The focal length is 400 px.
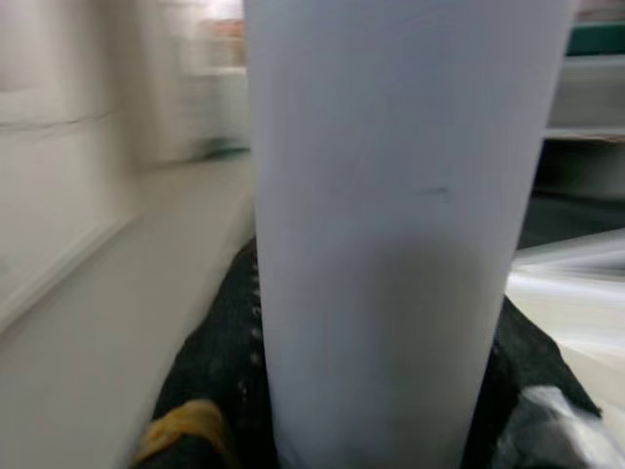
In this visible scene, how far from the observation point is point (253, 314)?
0.06m

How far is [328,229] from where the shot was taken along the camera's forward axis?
0.171ft

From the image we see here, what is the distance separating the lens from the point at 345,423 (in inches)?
2.17

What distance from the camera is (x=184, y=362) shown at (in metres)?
0.06

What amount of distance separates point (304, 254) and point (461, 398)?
0.100ft

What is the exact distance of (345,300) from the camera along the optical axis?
5.2 centimetres

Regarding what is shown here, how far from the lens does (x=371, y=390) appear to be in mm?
53

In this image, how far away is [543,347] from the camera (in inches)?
2.37

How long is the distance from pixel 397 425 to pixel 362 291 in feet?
0.07

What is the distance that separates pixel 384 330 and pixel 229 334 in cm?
2.3

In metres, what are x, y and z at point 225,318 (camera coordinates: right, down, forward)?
(-0.014, 0.014, 0.062)

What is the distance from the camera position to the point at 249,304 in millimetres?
63

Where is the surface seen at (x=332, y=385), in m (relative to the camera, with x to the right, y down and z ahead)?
(0.002, 0.021, 0.054)

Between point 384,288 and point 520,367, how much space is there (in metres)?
0.02
